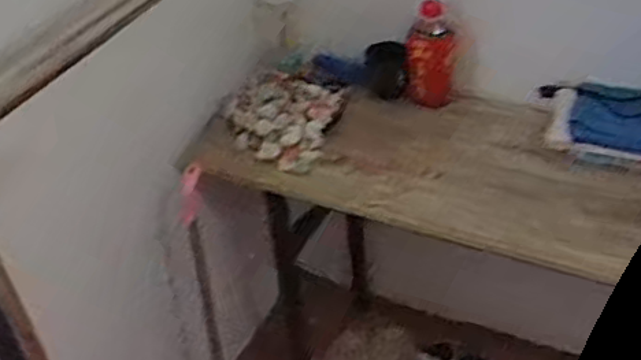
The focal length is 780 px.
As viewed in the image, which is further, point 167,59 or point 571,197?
point 167,59

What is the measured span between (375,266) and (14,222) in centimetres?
76.2

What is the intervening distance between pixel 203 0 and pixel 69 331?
2.482ft

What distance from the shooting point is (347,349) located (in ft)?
5.703

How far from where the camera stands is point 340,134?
4.620 ft

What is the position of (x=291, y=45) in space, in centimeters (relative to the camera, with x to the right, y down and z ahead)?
(-5.7, -26.1, 151.6)

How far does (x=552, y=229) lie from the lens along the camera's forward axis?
122.7cm

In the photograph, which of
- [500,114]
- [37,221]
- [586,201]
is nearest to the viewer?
[586,201]

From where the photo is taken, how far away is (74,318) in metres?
1.612

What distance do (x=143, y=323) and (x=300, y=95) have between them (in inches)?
24.33

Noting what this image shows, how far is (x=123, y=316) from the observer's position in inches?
64.39

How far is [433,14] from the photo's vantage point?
137.4 centimetres

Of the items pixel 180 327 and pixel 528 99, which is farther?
pixel 180 327

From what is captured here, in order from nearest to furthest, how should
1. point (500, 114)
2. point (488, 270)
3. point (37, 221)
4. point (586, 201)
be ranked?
1. point (586, 201)
2. point (500, 114)
3. point (37, 221)
4. point (488, 270)

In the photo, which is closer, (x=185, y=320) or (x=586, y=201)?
(x=586, y=201)

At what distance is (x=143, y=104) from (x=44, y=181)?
247mm

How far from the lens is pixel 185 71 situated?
4.763ft

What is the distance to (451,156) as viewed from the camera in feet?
4.412

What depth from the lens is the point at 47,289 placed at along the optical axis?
1.592 m

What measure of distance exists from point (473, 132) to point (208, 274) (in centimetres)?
64.9

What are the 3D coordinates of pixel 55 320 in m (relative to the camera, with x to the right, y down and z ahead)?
(-0.546, 0.290, 1.602)

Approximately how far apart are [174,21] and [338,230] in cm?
57.5

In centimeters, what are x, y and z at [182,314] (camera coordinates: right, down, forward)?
(-29.5, 28.8, 167.1)
